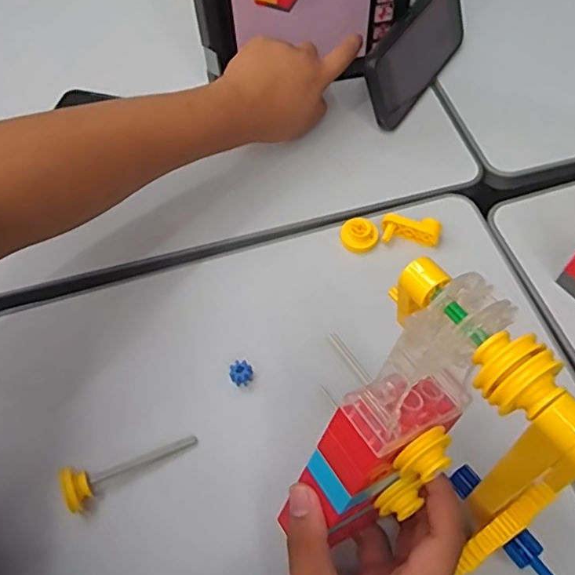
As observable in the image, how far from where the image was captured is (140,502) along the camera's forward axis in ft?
1.331

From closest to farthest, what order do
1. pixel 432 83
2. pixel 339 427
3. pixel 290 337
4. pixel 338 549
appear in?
pixel 339 427 → pixel 338 549 → pixel 290 337 → pixel 432 83

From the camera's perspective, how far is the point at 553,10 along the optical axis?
0.723 m

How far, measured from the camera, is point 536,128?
639mm

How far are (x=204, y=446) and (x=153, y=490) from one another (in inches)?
1.84

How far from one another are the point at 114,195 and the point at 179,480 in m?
0.225

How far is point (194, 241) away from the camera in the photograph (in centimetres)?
50.7

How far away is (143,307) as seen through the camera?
1.558 ft

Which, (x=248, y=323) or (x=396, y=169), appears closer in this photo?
(x=248, y=323)

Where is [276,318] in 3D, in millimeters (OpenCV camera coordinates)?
(-9, 26, 462)

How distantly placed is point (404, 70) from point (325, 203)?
15.9 centimetres

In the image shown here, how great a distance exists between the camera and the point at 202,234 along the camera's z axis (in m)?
0.511

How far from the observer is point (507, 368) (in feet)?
0.712

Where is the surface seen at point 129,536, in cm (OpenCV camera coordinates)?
(-11.1, 17.4, 39.5)

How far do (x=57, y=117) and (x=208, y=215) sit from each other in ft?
0.539

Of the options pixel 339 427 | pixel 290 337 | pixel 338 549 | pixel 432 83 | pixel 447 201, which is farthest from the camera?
pixel 432 83

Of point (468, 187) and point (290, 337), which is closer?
point (290, 337)

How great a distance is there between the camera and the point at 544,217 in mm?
513

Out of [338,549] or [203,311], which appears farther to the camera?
[203,311]

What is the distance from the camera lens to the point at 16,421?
0.438 metres

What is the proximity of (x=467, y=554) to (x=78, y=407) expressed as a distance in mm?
297

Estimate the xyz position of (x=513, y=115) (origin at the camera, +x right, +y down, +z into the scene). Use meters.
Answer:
(0.257, -0.196, 0.637)

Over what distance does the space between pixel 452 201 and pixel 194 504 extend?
1.108 ft
